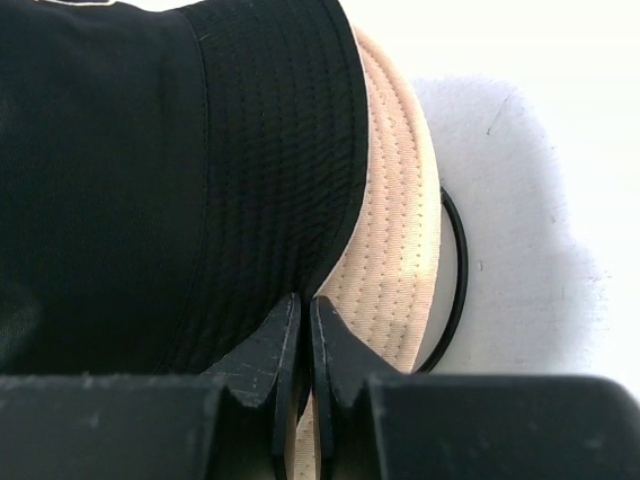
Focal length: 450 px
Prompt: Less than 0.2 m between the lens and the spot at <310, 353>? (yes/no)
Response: yes

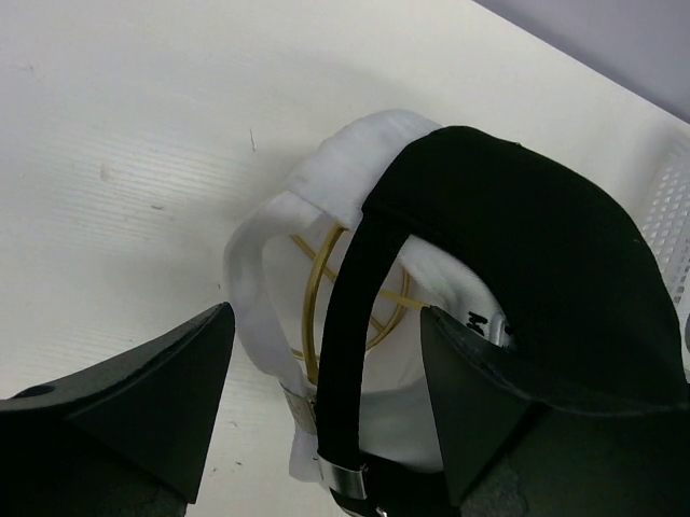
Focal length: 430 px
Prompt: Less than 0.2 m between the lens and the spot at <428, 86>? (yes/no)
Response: no

